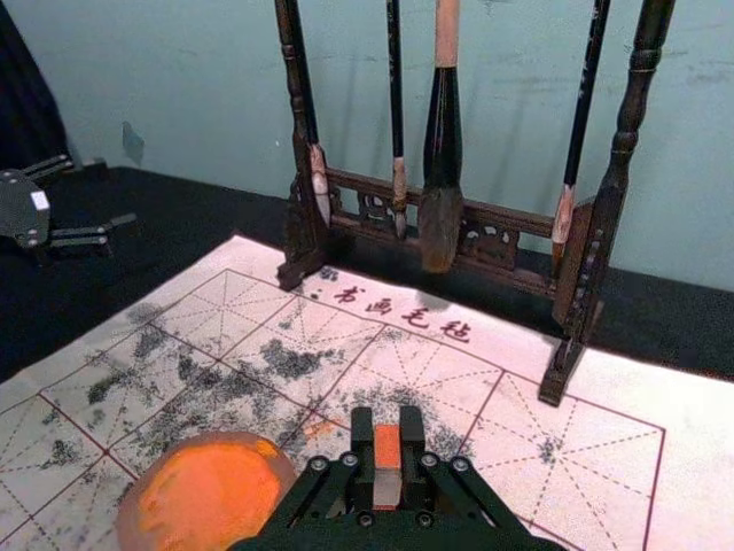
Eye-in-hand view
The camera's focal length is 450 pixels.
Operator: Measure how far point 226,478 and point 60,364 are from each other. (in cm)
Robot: 22.2 centimeters
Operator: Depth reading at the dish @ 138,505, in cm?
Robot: 25.3 centimeters
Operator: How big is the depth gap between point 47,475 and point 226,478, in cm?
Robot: 3.8 centimeters
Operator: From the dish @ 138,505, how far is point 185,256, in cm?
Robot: 30.4 centimeters
